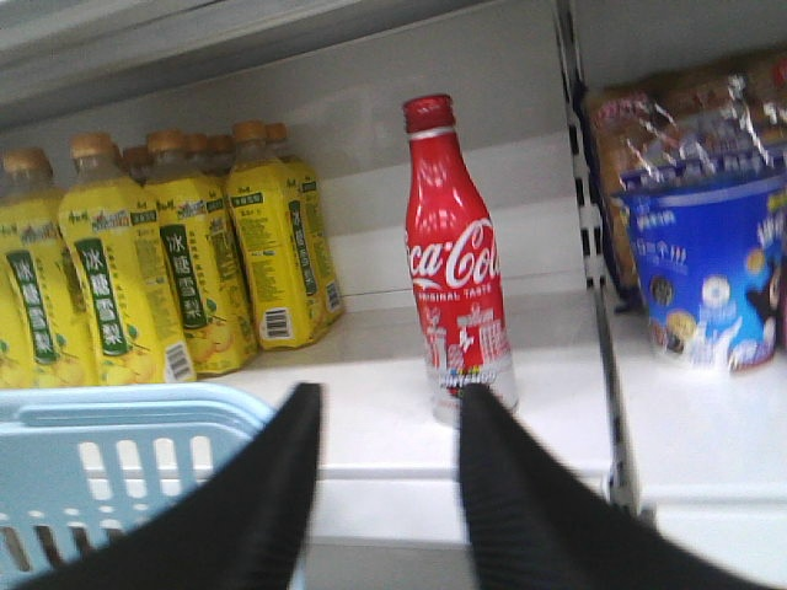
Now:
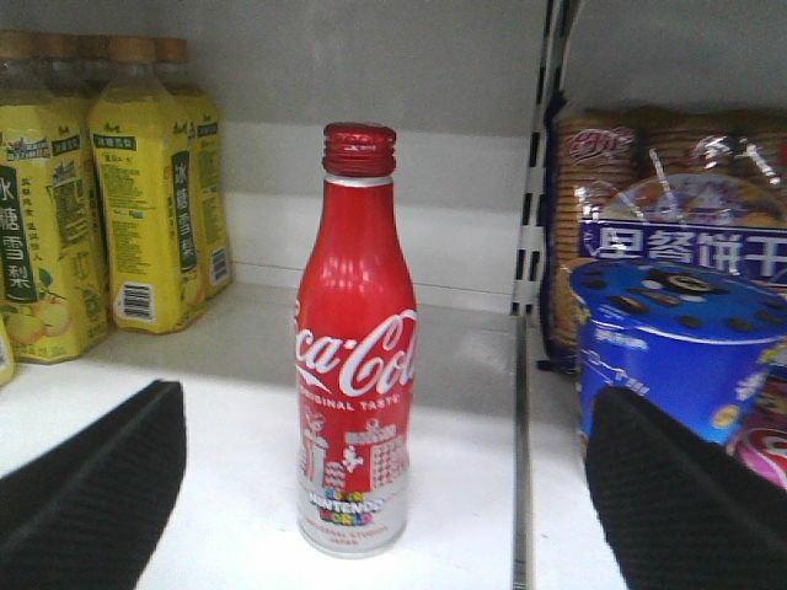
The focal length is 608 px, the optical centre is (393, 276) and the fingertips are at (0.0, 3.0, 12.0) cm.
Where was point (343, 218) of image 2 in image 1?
[426, 160]
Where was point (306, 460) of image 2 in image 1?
[432, 353]
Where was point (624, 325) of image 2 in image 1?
[654, 204]
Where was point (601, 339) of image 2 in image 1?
[642, 228]
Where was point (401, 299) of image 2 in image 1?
[478, 211]
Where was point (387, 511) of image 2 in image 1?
[501, 383]
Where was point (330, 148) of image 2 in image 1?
[408, 116]
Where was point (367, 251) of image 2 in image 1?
[446, 178]
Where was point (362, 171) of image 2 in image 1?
[433, 124]
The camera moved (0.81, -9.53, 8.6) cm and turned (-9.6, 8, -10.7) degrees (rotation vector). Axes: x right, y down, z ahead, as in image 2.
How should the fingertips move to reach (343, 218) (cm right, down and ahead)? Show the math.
Same point in image 1: (426, 160)
Lens distortion: small
With the camera's turn undone = (426, 160) rotated by (9.6, -8, 10.7) degrees = (373, 51)
Disparity in y = 51 - 218 = -167 px
Pixels from centre = 51 - 276 = -225 px
Depth = (focal length × move down - pixels from centre × move ahead) / disparity = (608 × (-9.53) - (-225) × 8.6) / (-167) = (-5794.24 - (-1935)) / (-167) = -3859.24 / (-167) = 23.1 cm
Right of the camera = (x - centre x) × depth / focal length = (343 - 393) × 23.1 / 608 = -1.9 cm
Down from the camera = (y - centre y) × depth / focal length = (218 - 276) × 23.1 / 608 = -2.2 cm
Offset = (right, down, depth) - fingertips = (-1.9, -2.2, 23.1) - (0.0, 3.0, 12.0) = (-1.9, -5.2, 11.1) cm
Between the fingers? no
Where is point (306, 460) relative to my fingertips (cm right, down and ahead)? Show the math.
Same point in image 1: (432, 353)
Lens distortion: small
With the camera's turn undone = (432, 353) rotated by (9.6, -8, 10.7) degrees = (342, 249)
Disparity in y = 249 - 460 = -211 px
Pixels from centre = 249 - 276 = -27 px
Depth = (focal length × move down - pixels from centre × move ahead) / disparity = (608 × (-9.53) - (-27) × 8.6) / (-211) = (-5794.24 - (-232.2)) / (-211) = -5562.04 / (-211) = 26.4 cm
Right of the camera = (x - centre x) × depth / focal length = (306 - 393) × 26.4 / 608 = -3.8 cm
Down from the camera = (y - centre y) × depth / focal length = (460 - 276) × 26.4 / 608 = 8.0 cm
Offset = (right, down, depth) - fingertips = (-3.8, 8.0, 26.4) - (0.0, 3.0, 12.0) = (-3.8, 5.0, 14.4) cm
Between the fingers? no
